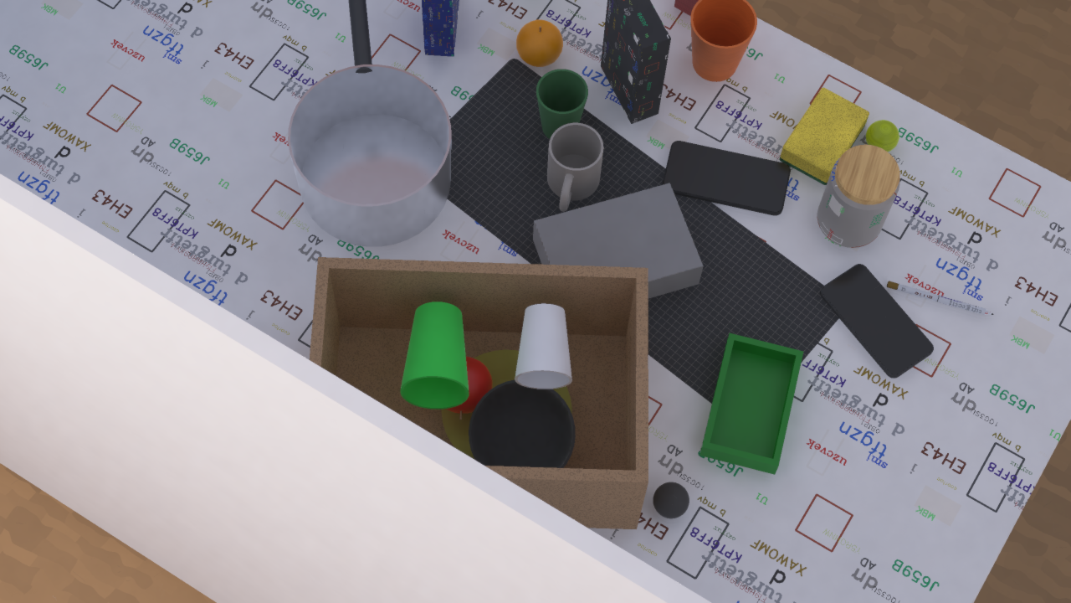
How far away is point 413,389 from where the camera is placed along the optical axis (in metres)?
2.06

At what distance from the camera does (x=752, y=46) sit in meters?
2.38

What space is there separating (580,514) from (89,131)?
82.2 centimetres

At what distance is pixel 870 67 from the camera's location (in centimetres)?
336.8

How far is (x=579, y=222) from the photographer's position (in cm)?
220.2

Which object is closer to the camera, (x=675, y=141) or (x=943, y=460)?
(x=943, y=460)

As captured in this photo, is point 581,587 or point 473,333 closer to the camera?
point 581,587

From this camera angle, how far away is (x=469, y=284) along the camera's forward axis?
2.07 m

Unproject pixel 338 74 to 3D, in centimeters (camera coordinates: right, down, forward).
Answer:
(-24.6, -28.2, 221.7)

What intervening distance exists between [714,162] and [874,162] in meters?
0.22

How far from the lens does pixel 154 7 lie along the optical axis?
2.38 meters

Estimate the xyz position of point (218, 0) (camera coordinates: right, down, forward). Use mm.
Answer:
(-425, -404, 2389)

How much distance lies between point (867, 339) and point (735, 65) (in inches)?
15.97

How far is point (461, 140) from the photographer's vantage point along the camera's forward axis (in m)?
2.31

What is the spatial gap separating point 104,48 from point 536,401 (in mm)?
771

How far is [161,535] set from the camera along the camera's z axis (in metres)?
2.67

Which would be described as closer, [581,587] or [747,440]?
[581,587]
